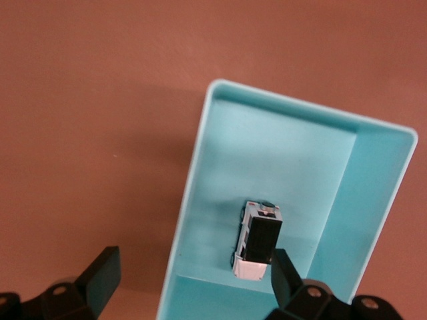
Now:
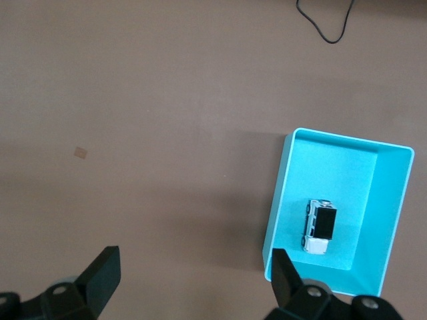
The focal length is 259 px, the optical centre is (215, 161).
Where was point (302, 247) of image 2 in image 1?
[231, 268]
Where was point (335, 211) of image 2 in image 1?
[279, 223]
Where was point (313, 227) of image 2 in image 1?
[244, 245]
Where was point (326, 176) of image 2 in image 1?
[275, 165]
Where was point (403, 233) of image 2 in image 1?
[376, 252]
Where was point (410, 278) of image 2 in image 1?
hidden
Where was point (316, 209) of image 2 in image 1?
[251, 218]
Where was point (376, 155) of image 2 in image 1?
[354, 137]
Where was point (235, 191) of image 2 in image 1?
[131, 180]
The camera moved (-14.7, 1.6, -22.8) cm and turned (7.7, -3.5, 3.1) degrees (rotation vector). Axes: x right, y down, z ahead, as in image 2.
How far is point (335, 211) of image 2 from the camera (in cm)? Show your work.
Match in image 1: (279, 223)
Lens distortion: small
Without the rotation = (279, 223) rotated by (-7.7, 3.5, -3.1) degrees = (304, 258)
Disparity in y = 258 − 211 = 47 px
Pixels from centre = 258 − 161 = 97 px
Depth = (focal length × move down − pixels from centre × move ahead) / disparity = (259 × 1.6 − 97 × (-22.8)) / 47 = (414.4 − (-2211.6)) / 47 = 2626 / 47 = 55.9 cm
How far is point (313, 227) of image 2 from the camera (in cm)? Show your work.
Match in image 1: (244, 245)
Lens distortion: small
Without the rotation = (244, 245) rotated by (-7.7, 3.5, -3.1) degrees = (268, 284)
Disparity in y = 284 − 227 = 57 px
Pixels from centre = 284 − 161 = 123 px
Depth = (focal length × move down − pixels from centre × move ahead) / disparity = (259 × 1.6 − 123 × (-22.8)) / 57 = (414.4 − (-2804.4)) / 57 = 3218.8 / 57 = 56.5 cm
